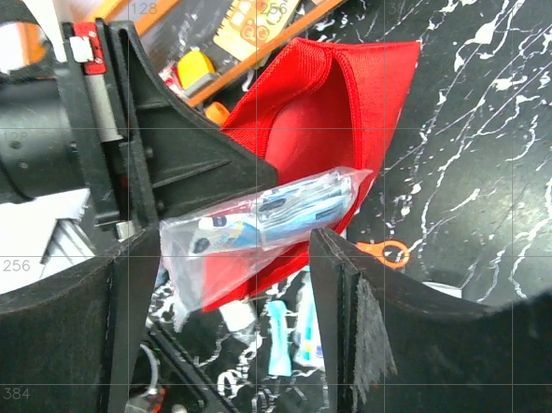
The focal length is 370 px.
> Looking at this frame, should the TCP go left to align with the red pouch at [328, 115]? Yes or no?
no
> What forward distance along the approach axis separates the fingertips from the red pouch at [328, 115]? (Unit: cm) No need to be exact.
8
